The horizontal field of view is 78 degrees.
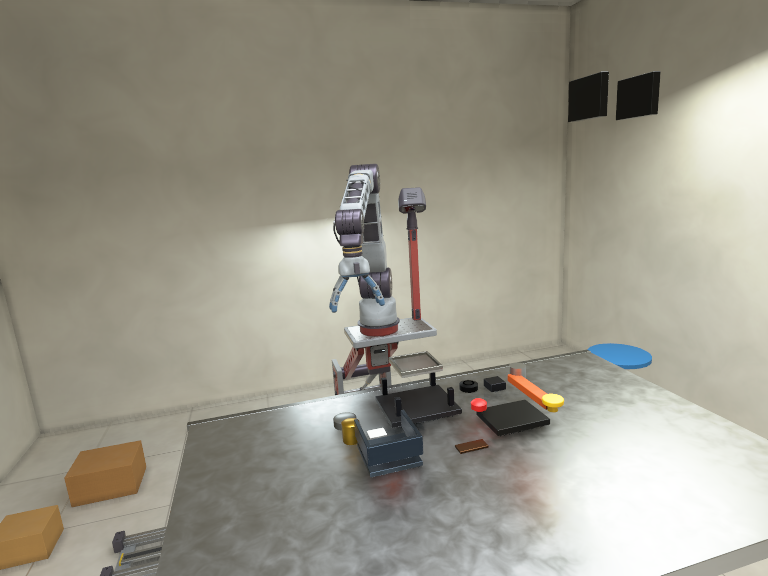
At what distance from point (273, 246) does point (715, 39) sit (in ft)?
9.810

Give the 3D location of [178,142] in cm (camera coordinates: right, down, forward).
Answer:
(-137.0, -97.0, 316.3)

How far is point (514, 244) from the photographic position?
13.199ft

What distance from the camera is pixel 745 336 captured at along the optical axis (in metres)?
2.692

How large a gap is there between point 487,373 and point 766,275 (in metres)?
1.818

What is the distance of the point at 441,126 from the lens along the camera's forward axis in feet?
11.924

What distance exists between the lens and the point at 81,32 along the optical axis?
2893 mm

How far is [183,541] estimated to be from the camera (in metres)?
1.086

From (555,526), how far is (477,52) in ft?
11.308

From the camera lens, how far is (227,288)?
3.448 meters

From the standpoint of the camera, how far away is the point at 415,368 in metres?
1.538

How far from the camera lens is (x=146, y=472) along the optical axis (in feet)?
9.120

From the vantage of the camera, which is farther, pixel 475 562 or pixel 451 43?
pixel 451 43

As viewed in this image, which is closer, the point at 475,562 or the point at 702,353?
the point at 475,562

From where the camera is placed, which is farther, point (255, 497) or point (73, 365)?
point (73, 365)

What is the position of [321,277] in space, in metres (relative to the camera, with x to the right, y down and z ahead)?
(-0.477, -0.080, 3.623)

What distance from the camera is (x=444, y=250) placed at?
385.7 centimetres

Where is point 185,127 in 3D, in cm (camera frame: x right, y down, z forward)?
(-132.1, -106.8, 315.6)

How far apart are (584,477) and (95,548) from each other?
2232 mm

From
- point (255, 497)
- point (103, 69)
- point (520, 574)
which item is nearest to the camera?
point (520, 574)

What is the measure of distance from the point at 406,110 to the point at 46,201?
249.9 cm

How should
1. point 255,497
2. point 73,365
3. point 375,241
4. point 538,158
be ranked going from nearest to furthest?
point 255,497, point 375,241, point 73,365, point 538,158

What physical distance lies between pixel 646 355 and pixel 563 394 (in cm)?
151.2
